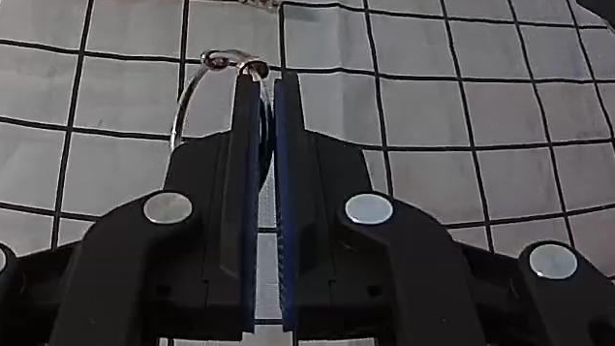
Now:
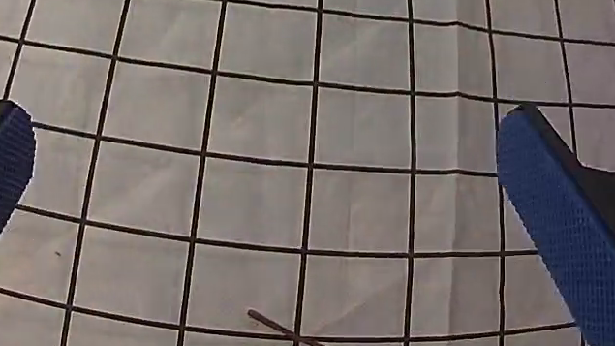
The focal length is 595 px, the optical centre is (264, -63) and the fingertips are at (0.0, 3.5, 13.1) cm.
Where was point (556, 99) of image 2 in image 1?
[469, 219]
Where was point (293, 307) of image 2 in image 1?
out of view
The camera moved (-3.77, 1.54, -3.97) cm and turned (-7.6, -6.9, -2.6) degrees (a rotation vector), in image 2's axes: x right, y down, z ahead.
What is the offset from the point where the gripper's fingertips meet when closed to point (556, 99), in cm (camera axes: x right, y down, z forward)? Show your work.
Same point in image 1: (469, 219)
Lens distortion: too large to triangulate
Estimated depth ~ 28.2 cm
Right of the camera ~ 15.6 cm
Down from the camera ~ 8.6 cm
Offset = (right, down, depth) - fingertips = (15.6, 8.6, 28.2) - (0.0, 3.5, 13.1) = (15.6, 5.1, 15.1) cm
Would the fingertips close on that exact spot? no
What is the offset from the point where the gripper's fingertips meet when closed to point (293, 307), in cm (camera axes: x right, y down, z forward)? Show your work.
Same point in image 1: out of view, so can't triangulate
Estimated depth ~ 21.4 cm
Right of the camera ~ 1.2 cm
Down from the camera ~ 15.5 cm
Offset = (right, down, depth) - fingertips = (1.2, 15.5, 21.4) - (0.0, 3.5, 13.1) = (1.2, 12.0, 8.3) cm
Would the fingertips close on that exact spot? no
